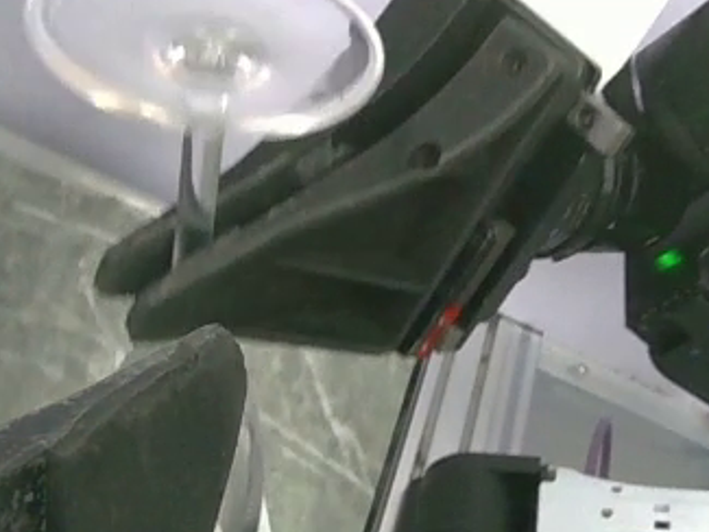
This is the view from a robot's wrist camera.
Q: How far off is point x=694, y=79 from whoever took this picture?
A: ~28.9 cm
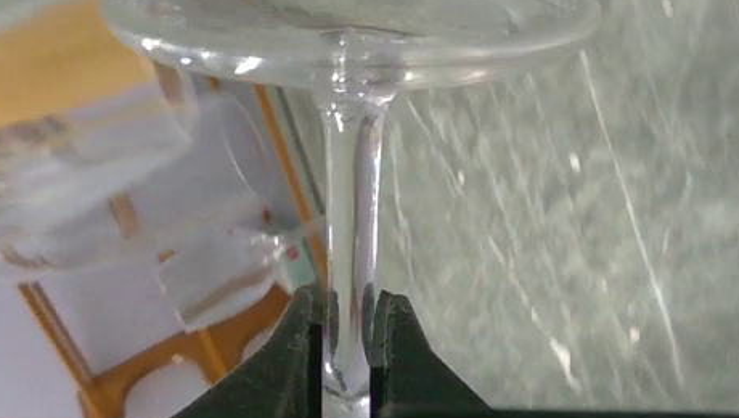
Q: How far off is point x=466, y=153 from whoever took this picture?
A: ~41.1 cm
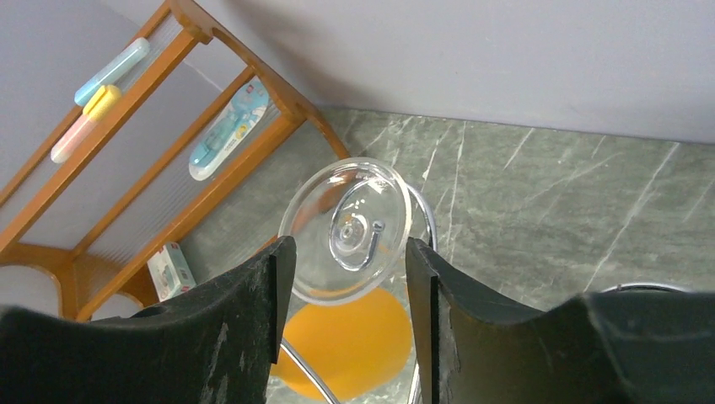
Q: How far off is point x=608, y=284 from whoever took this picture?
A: ~38.9 cm
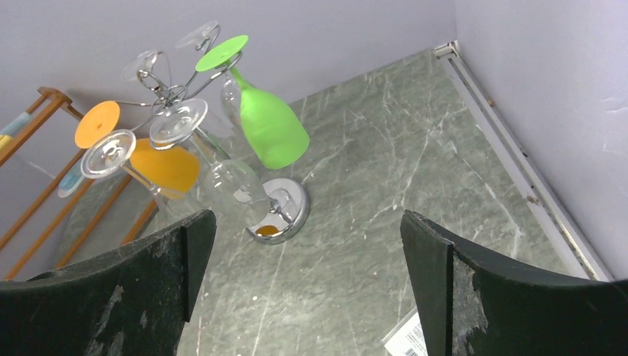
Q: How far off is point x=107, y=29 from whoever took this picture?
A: ~65.2 cm
